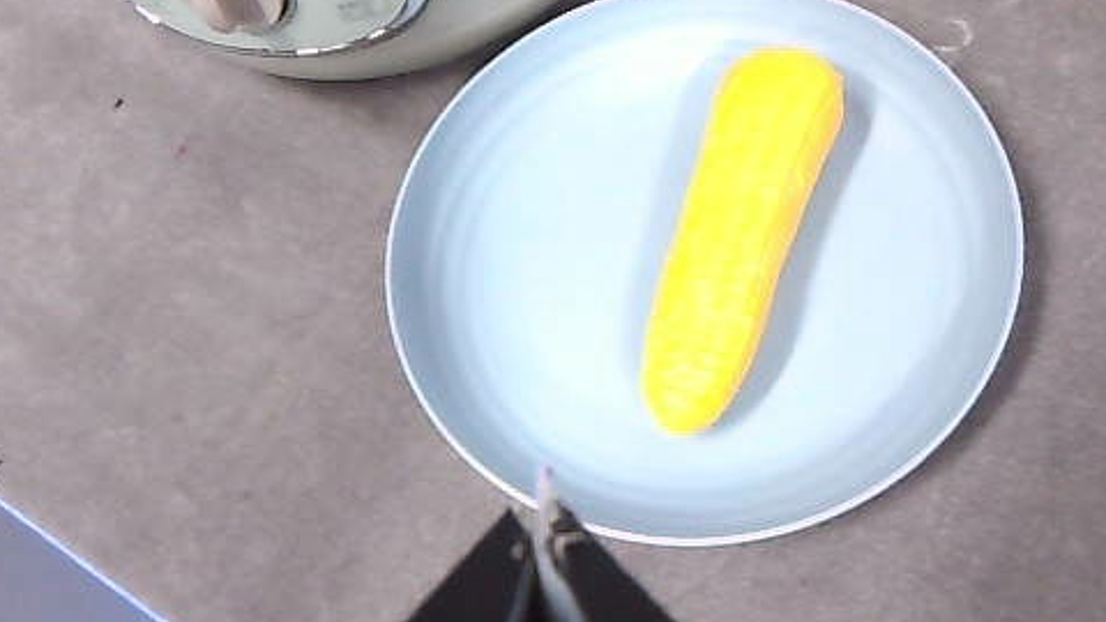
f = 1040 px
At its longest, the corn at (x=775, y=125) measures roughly 13.0 centimetres.
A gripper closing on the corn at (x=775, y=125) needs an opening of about 3.5 centimetres.
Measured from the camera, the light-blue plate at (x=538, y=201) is 36.9 centimetres away.
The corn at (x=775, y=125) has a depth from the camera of 32.7 centimetres.
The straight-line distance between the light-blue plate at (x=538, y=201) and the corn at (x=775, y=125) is 8.8 centimetres.
